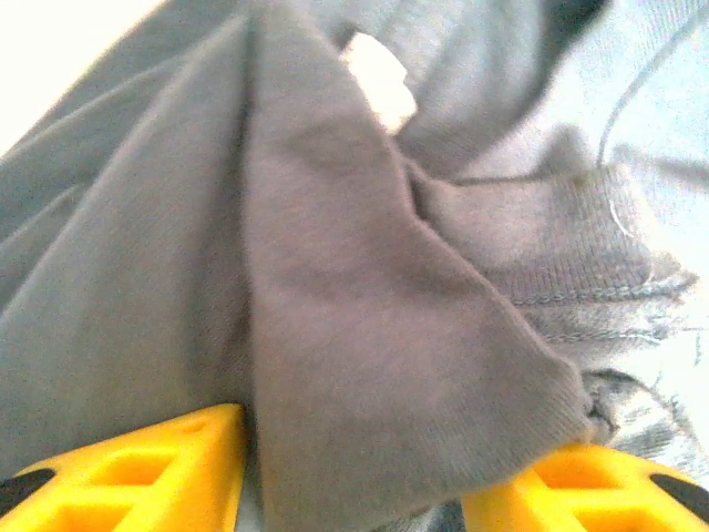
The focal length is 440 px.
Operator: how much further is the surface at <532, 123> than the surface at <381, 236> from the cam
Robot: about 2.8 cm
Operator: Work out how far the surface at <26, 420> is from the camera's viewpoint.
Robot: about 8.5 cm
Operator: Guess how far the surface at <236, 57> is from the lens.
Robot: about 8.8 cm
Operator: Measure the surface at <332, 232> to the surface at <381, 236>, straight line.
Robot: about 0.9 cm
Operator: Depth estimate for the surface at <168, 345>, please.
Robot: about 8.7 cm
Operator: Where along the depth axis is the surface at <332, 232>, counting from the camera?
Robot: about 8.1 cm
